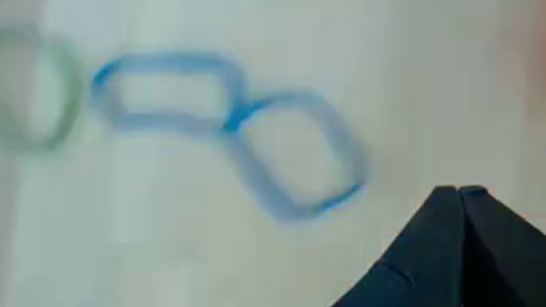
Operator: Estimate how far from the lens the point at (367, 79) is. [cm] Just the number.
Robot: 26.0
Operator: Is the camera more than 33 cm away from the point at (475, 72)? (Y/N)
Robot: N
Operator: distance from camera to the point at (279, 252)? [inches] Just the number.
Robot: 10.8
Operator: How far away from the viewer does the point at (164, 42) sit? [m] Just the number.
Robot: 0.284
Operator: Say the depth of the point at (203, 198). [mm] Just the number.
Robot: 283
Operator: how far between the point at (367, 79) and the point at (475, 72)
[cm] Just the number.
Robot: 4.9
